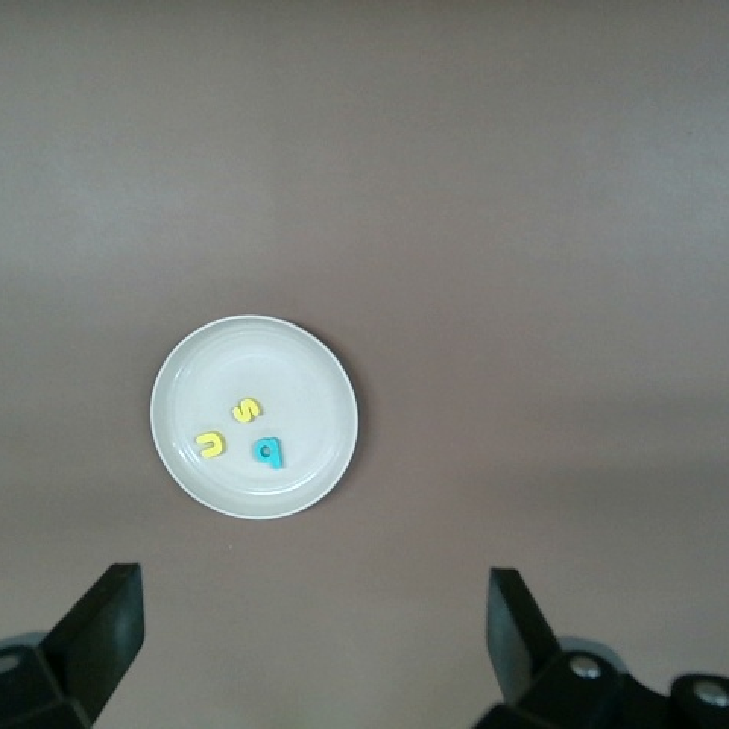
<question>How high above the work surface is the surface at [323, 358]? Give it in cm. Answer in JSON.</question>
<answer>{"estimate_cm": 1.6}</answer>
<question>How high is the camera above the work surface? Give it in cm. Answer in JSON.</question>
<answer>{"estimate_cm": 55.9}</answer>
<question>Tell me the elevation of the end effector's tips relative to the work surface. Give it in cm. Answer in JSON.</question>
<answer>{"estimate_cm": 40.6}</answer>
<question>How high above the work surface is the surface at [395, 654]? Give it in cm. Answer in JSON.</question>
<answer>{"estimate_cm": 0.0}</answer>
